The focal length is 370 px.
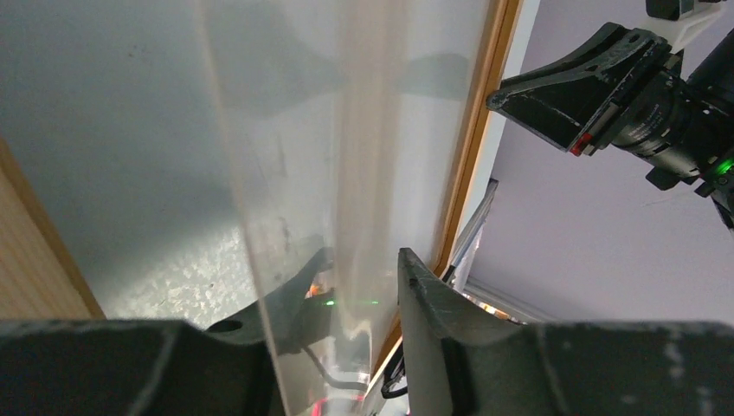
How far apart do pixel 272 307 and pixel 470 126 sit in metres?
0.29

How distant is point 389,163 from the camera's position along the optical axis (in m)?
0.22

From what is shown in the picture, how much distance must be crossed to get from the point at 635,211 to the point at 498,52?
1.485 feet

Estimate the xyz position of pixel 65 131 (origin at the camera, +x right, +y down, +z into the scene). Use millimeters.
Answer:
(-60, -15, 73)

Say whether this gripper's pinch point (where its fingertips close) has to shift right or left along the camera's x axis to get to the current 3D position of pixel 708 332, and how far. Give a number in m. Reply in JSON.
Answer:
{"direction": "right", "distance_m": 0.032}

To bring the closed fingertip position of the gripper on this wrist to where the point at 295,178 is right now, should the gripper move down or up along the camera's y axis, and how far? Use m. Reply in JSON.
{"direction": "up", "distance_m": 0.030}

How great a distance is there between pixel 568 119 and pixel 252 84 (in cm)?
28.7

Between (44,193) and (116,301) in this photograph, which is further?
(116,301)

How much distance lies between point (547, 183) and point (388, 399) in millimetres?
438

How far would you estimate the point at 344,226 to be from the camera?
197 mm

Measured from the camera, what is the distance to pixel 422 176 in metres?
0.28

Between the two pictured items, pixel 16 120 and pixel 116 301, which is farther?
pixel 116 301

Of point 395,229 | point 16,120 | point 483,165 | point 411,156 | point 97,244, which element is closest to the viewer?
point 16,120

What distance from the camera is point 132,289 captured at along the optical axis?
101 millimetres

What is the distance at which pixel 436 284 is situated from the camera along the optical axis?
10.2 centimetres

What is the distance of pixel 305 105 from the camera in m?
0.13

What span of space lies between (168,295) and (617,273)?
764 millimetres

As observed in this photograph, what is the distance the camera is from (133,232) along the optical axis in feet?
0.31

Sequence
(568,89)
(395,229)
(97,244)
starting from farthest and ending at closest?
(568,89) → (395,229) → (97,244)

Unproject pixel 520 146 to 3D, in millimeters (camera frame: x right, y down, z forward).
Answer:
(254, -104, 626)

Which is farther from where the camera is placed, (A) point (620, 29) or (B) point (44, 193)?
(A) point (620, 29)

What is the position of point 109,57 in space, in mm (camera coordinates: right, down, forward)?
(-53, -31, 75)

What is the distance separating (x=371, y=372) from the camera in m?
0.35

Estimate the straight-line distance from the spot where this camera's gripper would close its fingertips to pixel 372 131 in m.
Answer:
0.07

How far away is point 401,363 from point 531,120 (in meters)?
0.32

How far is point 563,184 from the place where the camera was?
62.8 centimetres

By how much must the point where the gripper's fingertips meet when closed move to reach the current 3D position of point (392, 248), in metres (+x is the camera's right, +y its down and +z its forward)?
(0.019, 0.011, 0.135)
